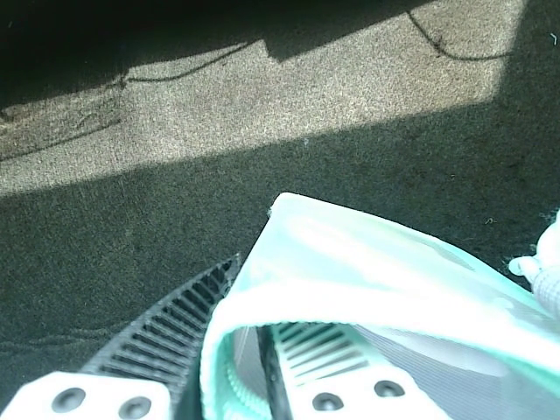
[request] Is the gap between the camera and pixel (283, 156) smaller than 13 cm? (yes/no)
[reply] no
[request] Estimate depth: pixel (423, 64). Use cm.
[reply] roughly 25.3 cm
[request] What distance separates pixel (66, 22) from pixel (398, 188) in cm?
[reply] roughly 26.7 cm
[request] What's the distance to pixel (84, 182) from the camera position in cm?
[reply] roughly 29.2 cm
[request] I'd like the distance from the camera to pixel (66, 22). Use cm.
[reply] roughly 29.2 cm
